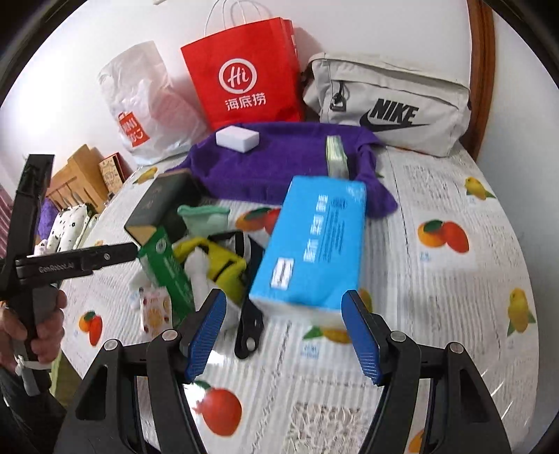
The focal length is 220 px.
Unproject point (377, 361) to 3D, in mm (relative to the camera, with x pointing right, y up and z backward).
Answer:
(34, -46, -65)

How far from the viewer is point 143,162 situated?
0.497m

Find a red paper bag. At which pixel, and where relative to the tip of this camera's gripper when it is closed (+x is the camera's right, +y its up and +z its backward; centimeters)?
(245, 73), offset (-8.2, 37.6, -21.8)

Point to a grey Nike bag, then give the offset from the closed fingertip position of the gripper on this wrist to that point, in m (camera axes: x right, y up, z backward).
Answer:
(388,101), offset (0.188, 0.283, -0.172)

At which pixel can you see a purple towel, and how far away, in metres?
(280, 157), 0.382 metres

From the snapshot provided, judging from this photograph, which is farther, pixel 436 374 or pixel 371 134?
pixel 371 134

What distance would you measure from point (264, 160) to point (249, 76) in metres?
0.198

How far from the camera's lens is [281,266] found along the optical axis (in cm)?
17.8

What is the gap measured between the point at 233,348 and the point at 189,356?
0.478 feet

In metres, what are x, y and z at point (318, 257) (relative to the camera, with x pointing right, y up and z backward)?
(0.029, -0.017, -0.176)

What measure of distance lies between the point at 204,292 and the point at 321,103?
41.1 centimetres

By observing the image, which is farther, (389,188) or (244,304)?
(389,188)

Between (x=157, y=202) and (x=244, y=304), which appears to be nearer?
(x=244, y=304)

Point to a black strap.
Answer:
[250, 325]

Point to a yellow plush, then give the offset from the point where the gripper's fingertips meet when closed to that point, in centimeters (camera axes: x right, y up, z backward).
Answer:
[217, 262], offset (-7.7, 0.8, -10.6)

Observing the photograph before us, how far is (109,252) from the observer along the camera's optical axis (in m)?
0.140

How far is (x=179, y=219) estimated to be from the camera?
11.29 inches

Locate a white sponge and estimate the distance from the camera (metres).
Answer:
(238, 138), 0.388 metres

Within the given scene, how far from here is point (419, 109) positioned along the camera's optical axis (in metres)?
0.287

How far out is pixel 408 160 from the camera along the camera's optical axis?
1.100 feet

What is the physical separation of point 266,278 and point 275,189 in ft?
0.491

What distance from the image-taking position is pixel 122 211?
1.282 ft

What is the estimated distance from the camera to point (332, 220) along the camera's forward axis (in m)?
0.198
